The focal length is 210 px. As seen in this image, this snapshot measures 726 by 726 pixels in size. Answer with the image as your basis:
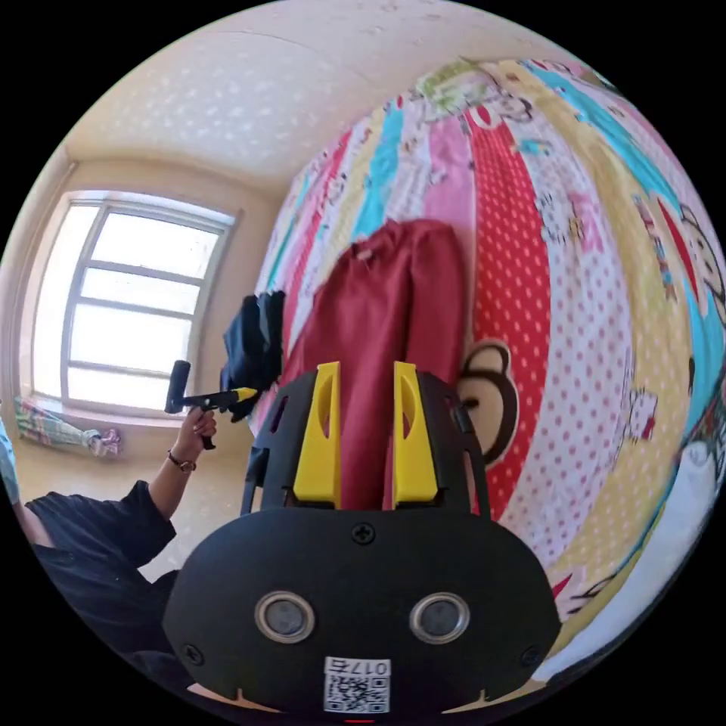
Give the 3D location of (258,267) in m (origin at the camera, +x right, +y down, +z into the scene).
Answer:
(-0.809, -0.817, 1.471)

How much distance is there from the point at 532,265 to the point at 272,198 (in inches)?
78.23

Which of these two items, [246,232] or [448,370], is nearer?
[448,370]

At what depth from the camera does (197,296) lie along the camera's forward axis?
1.336 m

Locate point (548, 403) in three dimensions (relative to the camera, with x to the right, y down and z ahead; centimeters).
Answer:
(21.1, 3.7, 18.1)

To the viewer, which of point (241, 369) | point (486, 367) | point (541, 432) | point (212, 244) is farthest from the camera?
point (212, 244)

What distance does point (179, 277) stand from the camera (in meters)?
1.230

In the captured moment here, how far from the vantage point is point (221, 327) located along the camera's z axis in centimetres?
141.8

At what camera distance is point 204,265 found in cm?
134.2

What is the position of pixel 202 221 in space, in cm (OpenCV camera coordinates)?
(-130.0, -122.7, 120.5)

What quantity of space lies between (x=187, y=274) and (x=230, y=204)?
0.658 meters

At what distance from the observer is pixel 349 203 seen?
53.6 centimetres

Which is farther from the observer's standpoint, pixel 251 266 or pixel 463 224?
pixel 251 266

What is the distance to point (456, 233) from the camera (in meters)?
0.286

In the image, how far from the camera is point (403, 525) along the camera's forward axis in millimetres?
46

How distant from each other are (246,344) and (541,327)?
0.766 meters

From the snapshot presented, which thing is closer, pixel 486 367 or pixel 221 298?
pixel 486 367

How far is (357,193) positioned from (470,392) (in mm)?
638

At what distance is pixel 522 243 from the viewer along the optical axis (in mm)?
207

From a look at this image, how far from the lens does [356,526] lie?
1.84 inches

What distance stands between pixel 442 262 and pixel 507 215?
0.436 feet

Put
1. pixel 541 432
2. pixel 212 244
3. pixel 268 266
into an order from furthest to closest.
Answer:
pixel 212 244, pixel 268 266, pixel 541 432

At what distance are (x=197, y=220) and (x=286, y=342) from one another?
165.6 centimetres
